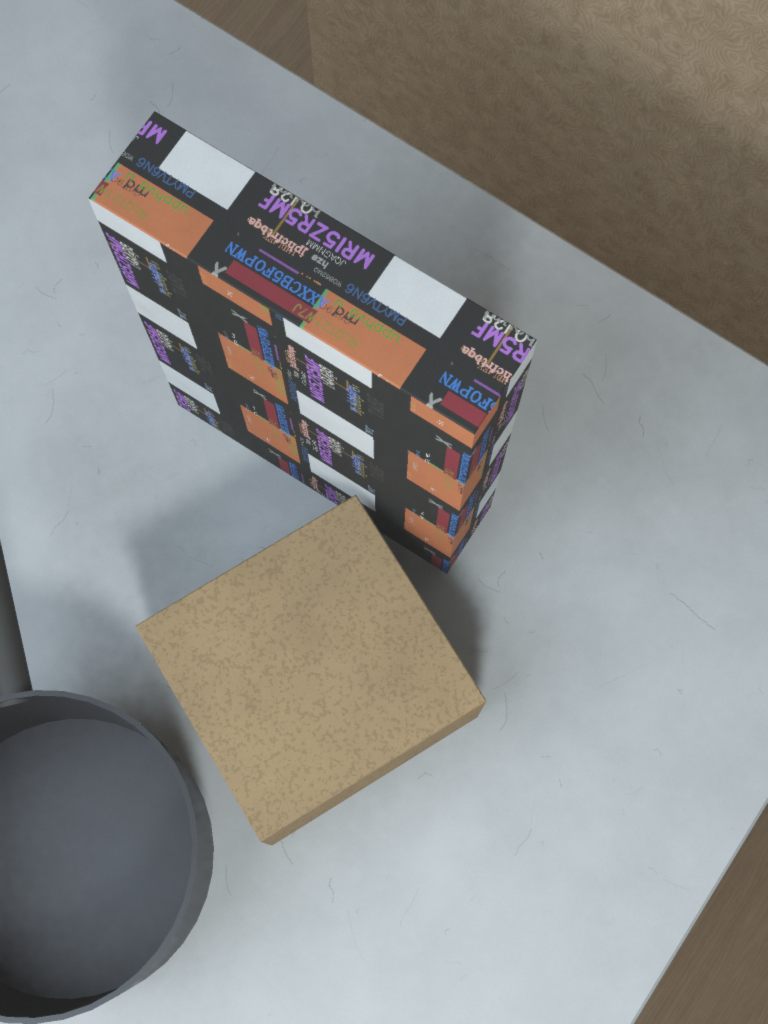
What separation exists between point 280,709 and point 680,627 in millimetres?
257

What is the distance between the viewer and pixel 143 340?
3.063 ft

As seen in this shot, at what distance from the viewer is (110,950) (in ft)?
2.750

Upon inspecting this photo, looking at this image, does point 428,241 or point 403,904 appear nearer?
point 403,904

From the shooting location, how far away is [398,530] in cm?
86.7

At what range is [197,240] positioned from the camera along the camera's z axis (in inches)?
25.11

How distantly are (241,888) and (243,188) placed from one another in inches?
16.41

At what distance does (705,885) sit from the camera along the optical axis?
0.850 meters

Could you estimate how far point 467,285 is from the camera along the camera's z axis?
94.3 cm

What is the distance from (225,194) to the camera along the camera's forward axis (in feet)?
2.110

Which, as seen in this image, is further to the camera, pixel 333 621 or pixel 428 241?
pixel 428 241

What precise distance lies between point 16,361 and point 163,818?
30.4cm

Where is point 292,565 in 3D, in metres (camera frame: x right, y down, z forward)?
(-0.051, 0.030, 0.812)

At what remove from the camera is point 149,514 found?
90.6 cm

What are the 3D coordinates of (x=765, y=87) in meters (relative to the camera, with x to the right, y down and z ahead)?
(0.310, -0.345, 1.188)

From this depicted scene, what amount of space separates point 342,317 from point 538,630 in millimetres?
322
